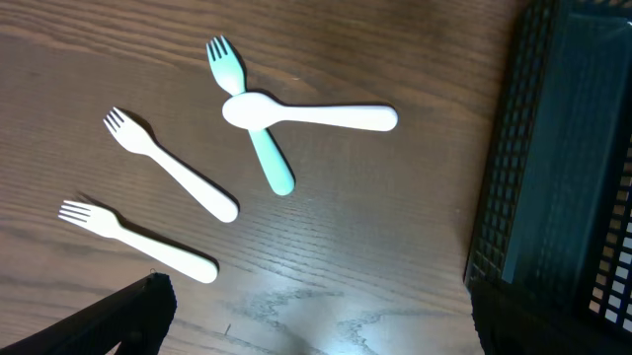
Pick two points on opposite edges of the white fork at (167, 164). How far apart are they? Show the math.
Physical size ~ 15.9 cm
Edge pixels: (107, 116), (234, 219)
Apparent size = sqrt((234 - 107)**2 + (219 - 116)**2) = 164 px
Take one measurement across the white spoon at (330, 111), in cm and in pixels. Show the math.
Physical size ~ 15.9 cm
Edge pixels: (222, 111), (396, 112)
Apparent size = sqrt((396 - 222)**2 + (112 - 111)**2) = 174 px
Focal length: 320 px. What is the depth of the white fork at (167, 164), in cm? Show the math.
Distance = focal length * physical size / apparent size = 320 * 15.9 / 164 = 31.0 cm
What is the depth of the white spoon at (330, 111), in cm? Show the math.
Distance = focal length * physical size / apparent size = 320 * 15.9 / 174 = 29.2 cm
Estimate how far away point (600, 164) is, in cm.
28.0
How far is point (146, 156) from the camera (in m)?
0.309
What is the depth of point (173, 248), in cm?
31.3
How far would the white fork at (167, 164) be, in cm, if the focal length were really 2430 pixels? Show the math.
Distance = focal length * physical size / apparent size = 2430 * 15.9 / 164 = 235.6 cm
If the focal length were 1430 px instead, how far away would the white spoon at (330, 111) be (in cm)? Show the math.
Distance = focal length * physical size / apparent size = 1430 * 15.9 / 174 = 130.7 cm
